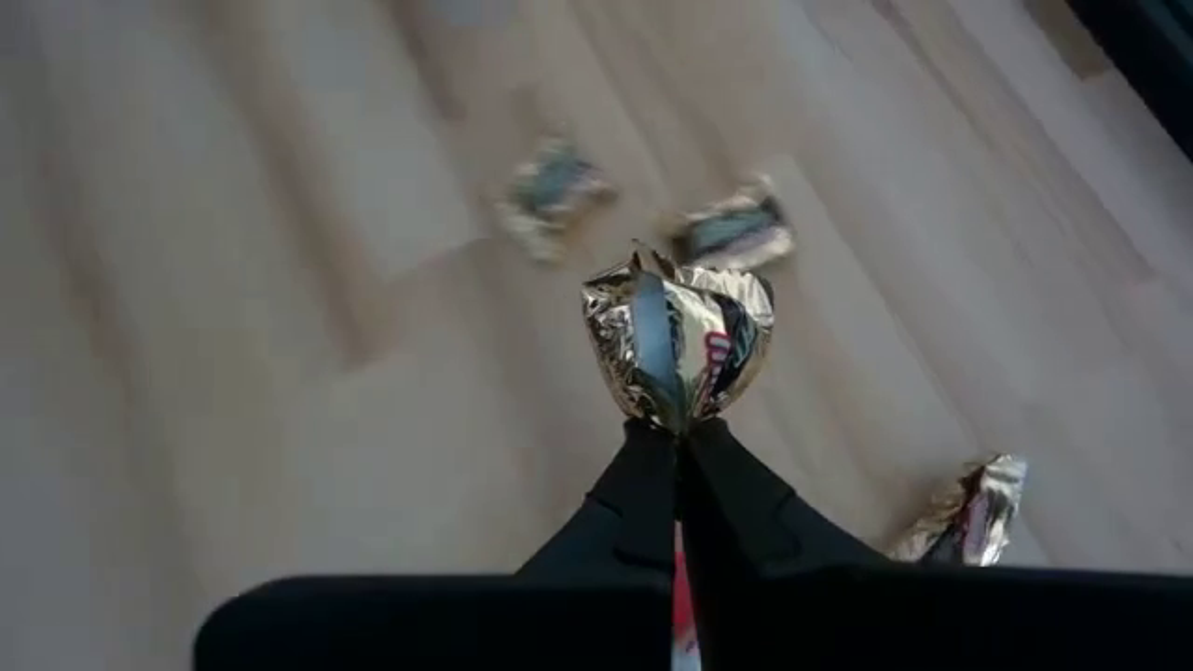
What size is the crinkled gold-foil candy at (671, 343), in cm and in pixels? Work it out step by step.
Physical span ≈ 3.1 cm
Opposite edges: (585, 323), (759, 364)
Apparent span = √((759 - 585)² + (364 - 323)²) = 179 px
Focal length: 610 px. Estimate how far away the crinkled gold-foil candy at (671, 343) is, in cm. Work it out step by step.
Depth = focal length × physical span / apparent span = 610 × 3.1 / 179 = 10.6 cm
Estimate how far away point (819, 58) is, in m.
0.24
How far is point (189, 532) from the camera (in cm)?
20.4
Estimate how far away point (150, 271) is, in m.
0.23
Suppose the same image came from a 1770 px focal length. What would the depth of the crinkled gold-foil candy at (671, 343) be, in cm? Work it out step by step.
Depth = focal length × physical span / apparent span = 1770 × 3.1 / 179 = 30.7 cm
